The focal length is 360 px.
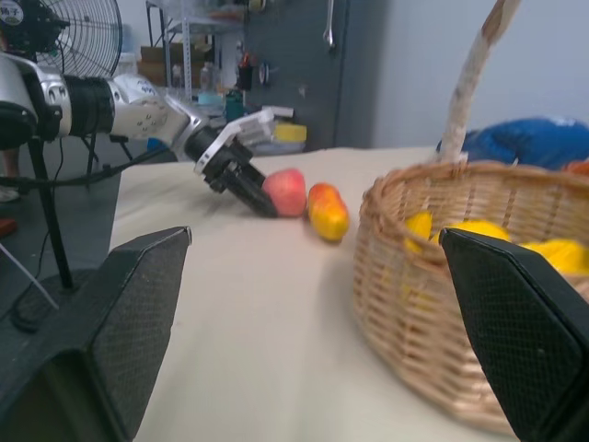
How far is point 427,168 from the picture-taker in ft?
1.065

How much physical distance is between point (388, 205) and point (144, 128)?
27.3 centimetres

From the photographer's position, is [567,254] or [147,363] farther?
[567,254]

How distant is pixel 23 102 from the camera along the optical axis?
0.310 meters

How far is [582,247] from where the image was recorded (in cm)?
28.1

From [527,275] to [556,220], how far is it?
0.975 feet

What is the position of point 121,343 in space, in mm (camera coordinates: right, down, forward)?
(-29, 21, 62)

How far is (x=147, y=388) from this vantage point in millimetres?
72

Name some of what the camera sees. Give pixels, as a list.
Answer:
- standing fan (64, 38)

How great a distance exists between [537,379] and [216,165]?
38.4 centimetres

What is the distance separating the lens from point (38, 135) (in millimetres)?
338

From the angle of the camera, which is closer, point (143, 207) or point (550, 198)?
point (550, 198)

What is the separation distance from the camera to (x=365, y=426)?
201 mm

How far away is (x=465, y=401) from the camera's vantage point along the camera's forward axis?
0.649ft

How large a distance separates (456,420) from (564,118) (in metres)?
0.669

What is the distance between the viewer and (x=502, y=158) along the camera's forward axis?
59.9cm

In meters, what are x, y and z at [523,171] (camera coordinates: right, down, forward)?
(0.202, -0.041, 0.311)

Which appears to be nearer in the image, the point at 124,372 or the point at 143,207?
the point at 124,372
